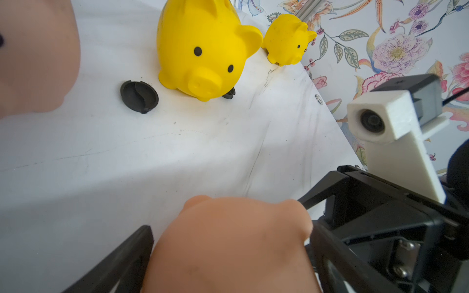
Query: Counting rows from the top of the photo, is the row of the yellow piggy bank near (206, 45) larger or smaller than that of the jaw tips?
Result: Smaller.
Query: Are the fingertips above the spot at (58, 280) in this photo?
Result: Yes.
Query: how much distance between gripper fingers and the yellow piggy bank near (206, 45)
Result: About 5.8 inches.
